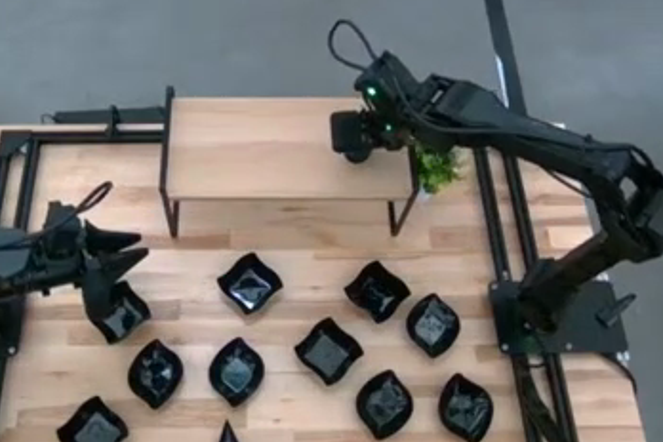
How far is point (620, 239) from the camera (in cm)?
69.1
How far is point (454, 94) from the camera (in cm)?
74.9
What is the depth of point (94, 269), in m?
0.759
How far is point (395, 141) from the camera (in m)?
0.869
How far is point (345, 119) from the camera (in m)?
0.897
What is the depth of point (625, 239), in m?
0.685
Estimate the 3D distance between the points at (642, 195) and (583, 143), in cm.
9.2
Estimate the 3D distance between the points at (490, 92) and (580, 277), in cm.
29.4
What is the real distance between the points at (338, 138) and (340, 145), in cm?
1.2
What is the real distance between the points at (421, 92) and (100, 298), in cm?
48.3
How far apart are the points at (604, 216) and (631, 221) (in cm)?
2.9
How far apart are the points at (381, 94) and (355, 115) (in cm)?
10.5
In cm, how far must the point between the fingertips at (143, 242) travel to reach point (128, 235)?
2.4
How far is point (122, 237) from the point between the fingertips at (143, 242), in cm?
3.0
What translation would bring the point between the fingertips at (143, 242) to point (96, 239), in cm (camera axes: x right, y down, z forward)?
-6.3, -0.6, -1.3
